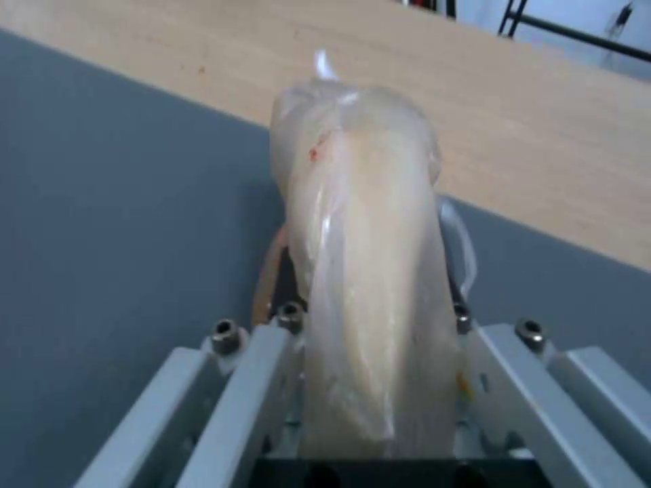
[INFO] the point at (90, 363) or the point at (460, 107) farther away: point at (460, 107)
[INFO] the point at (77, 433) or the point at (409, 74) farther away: point at (409, 74)
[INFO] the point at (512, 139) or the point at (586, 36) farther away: point at (586, 36)
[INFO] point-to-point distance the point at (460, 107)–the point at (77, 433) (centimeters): 24.9
